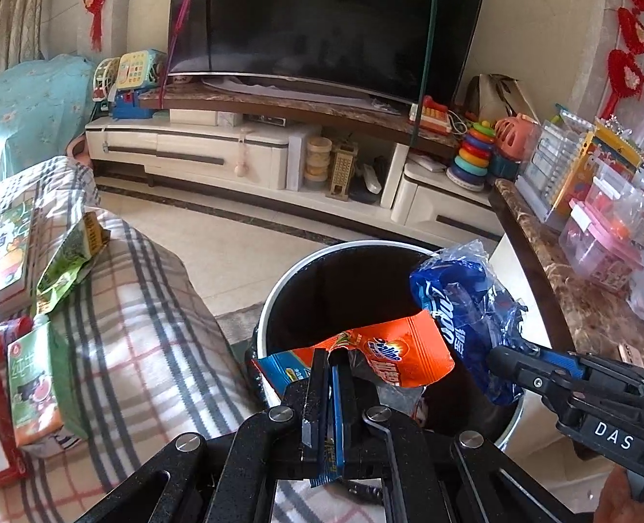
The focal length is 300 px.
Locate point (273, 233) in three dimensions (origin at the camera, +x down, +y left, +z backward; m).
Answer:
(-0.103, 0.176, -1.089)

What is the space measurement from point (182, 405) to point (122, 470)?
6.2cm

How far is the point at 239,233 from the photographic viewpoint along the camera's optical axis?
1.073 m

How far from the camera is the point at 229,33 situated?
3.031 feet

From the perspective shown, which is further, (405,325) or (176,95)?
(176,95)

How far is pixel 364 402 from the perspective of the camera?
0.084 m

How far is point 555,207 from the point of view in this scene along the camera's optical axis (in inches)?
18.43

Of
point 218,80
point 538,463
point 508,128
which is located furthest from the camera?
point 218,80

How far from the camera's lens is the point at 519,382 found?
127mm

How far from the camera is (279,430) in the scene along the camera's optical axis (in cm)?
7.0

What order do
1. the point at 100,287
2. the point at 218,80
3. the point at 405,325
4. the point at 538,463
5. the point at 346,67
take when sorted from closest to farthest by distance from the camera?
1. the point at 405,325
2. the point at 100,287
3. the point at 538,463
4. the point at 346,67
5. the point at 218,80

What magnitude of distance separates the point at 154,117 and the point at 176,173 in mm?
308

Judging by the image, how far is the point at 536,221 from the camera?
517 mm

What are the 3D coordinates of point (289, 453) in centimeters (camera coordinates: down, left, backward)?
(4.9, 0.8, -6.5)

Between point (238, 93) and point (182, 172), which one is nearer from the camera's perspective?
point (238, 93)

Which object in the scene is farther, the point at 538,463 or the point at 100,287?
the point at 538,463

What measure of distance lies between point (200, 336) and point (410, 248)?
19.4 centimetres

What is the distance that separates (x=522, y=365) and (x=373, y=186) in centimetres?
103.9

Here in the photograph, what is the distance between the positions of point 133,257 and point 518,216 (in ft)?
2.223

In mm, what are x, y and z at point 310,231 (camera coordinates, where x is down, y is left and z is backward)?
(-111, 42, -1114)

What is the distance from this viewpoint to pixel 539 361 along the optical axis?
0.123 m

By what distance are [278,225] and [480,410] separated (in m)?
1.002

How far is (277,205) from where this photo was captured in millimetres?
1157
